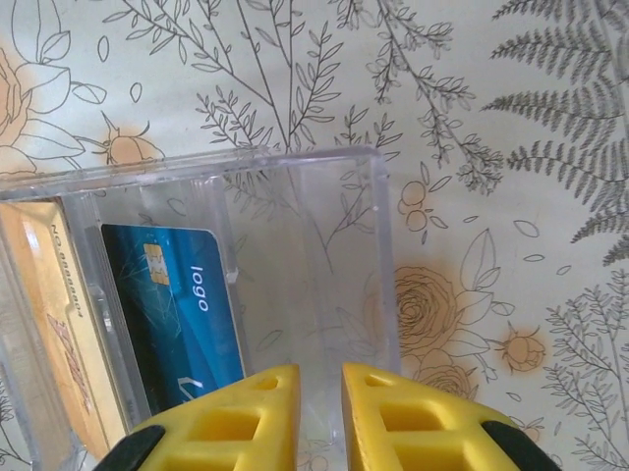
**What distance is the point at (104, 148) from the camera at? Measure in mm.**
About 128 mm.

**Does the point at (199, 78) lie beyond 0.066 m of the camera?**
Yes.

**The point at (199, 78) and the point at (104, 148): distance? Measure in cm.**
About 4.0 cm.

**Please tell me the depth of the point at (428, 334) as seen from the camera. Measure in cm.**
About 15.8 cm.

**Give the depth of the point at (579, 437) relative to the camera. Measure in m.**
About 0.180 m.

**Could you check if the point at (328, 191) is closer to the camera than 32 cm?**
Yes.

